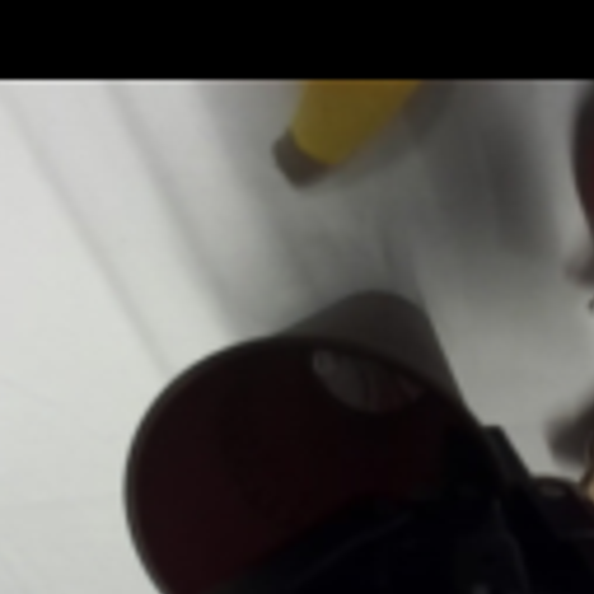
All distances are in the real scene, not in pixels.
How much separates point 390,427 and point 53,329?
0.161 m

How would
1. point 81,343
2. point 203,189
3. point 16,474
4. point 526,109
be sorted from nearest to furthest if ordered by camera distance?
1. point 526,109
2. point 203,189
3. point 81,343
4. point 16,474

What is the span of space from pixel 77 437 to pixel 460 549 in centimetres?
24.9

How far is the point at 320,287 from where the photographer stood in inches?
9.89

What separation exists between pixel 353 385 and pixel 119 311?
0.112m

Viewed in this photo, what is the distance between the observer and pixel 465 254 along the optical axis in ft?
0.777

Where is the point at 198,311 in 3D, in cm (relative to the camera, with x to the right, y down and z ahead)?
(-4.3, 0.7, 26.4)

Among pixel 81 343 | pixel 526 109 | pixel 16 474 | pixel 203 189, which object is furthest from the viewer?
pixel 16 474

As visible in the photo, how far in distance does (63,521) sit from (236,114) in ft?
0.740

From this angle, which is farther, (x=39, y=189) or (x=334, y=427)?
(x=39, y=189)

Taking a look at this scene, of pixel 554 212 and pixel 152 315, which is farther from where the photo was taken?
pixel 152 315

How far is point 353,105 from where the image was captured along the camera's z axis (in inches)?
7.90

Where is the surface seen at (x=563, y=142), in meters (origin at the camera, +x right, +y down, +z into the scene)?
(0.105, -0.061, 0.220)

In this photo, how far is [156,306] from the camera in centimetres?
26.7

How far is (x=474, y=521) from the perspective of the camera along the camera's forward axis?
94 mm

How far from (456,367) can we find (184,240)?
13.1cm

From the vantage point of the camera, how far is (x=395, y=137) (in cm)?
23.2

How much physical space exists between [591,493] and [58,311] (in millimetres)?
248

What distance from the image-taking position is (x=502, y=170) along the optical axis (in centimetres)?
22.7

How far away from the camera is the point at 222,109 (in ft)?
0.794

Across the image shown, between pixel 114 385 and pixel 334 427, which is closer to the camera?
pixel 334 427

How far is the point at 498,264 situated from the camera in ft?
0.772

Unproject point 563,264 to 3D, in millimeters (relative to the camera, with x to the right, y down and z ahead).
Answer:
(112, -15, 230)
